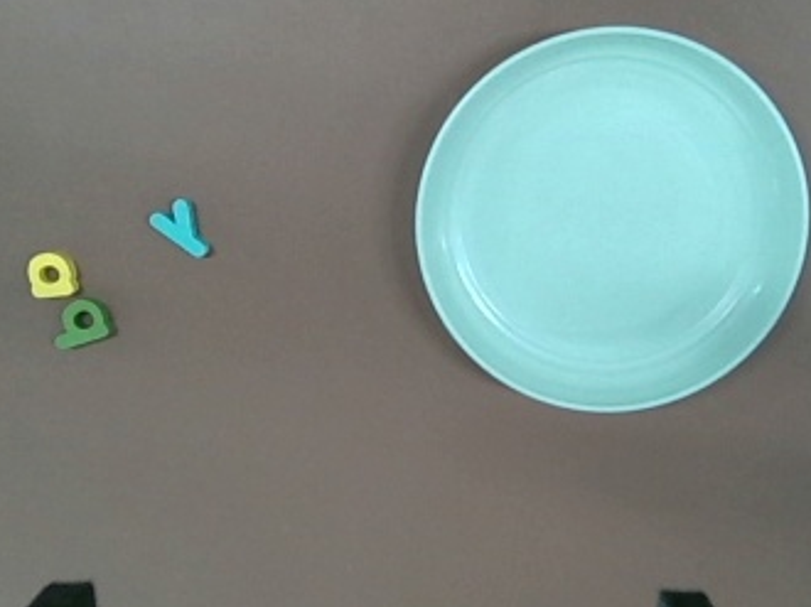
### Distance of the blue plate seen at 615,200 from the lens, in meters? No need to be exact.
0.50 meters

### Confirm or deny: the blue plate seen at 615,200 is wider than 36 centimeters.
no

